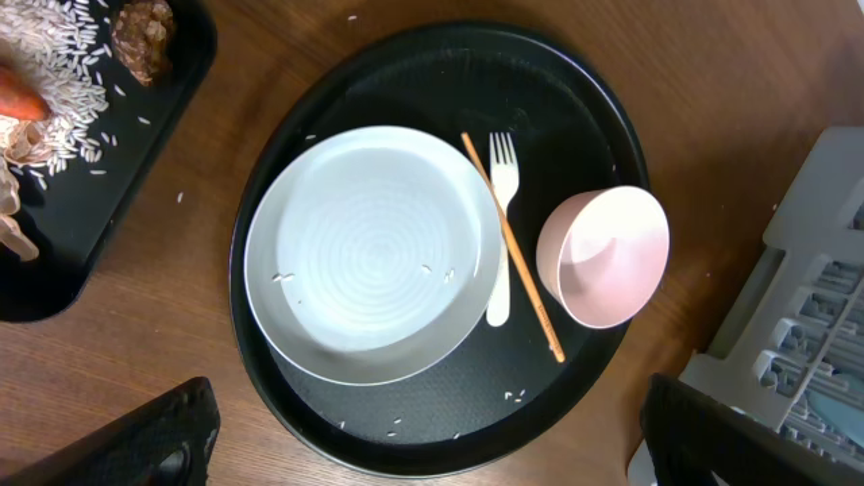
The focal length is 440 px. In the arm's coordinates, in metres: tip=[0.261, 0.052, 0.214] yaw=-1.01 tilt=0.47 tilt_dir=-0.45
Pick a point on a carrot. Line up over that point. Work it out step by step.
Carrot: at (22, 103)
Spot straight below the gripper: (302, 227)
Error right in the picture ≈ -0.134 m
Error up in the picture ≈ 0.074 m
Picture right, in the arm's axes = (cos(yaw), sin(yaw)) = (cos(-1.01), sin(-1.01)) = (0.532, -0.847)
Picture up, in the arm's axes = (-sin(yaw), cos(yaw)) = (0.847, 0.532)
Move = error right · picture right + error up · picture up = -0.134 · (0.532, -0.847) + 0.074 · (0.847, 0.532) = (-0.009, 0.153) m
Goal = tip + move = (0.261, 0.052) + (-0.009, 0.153) = (0.252, 0.205) m
Distance to move = √((-0.009)² + 0.153²) = 0.153 m
Lined up to begin with (within 0.02 m)? 0.153 ≥ 0.02, so no
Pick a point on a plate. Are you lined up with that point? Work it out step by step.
Plate: at (373, 249)
Spot straight below the gripper: (302, 227)
Error right in the picture ≈ 0.050 m
Error up in the picture ≈ -0.020 m
Picture right, in the arm's axes = (cos(yaw), sin(yaw)) = (cos(-1.01), sin(-1.01)) = (0.532, -0.847)
Picture up, in the arm's axes = (-sin(yaw), cos(yaw)) = (0.847, 0.532)
Move = error right · picture right + error up · picture up = 0.050 · (0.532, -0.847) + (-0.020) · (0.847, 0.532) = (0.010, -0.053) m
Goal = tip + move = (0.261, 0.052) + (0.010, -0.053) = (0.271, -0.001) m
Distance to move = √(0.010² + (-0.053)²) = 0.054 m
Lined up (within 0.02 m)? 0.054 ≥ 0.02, so no
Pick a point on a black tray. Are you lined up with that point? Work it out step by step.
Black tray: at (451, 78)
Spot straight below the gripper: (302, 227)
Error right in the picture ≈ 0.110 m
Error up in the picture ≈ 0.102 m
Picture right, in the arm's axes = (cos(yaw), sin(yaw)) = (cos(-1.01), sin(-1.01)) = (0.532, -0.847)
Picture up, in the arm's axes = (-sin(yaw), cos(yaw)) = (0.847, 0.532)
Move = error right · picture right + error up · picture up = 0.110 · (0.532, -0.847) + 0.102 · (0.847, 0.532) = (0.145, -0.039) m
Goal = tip + move = (0.261, 0.052) + (0.145, -0.039) = (0.406, 0.013) m
Distance to move = √(0.145² + (-0.039)²) = 0.150 m
Lined up (within 0.02 m)? 0.150 ≥ 0.02, so no
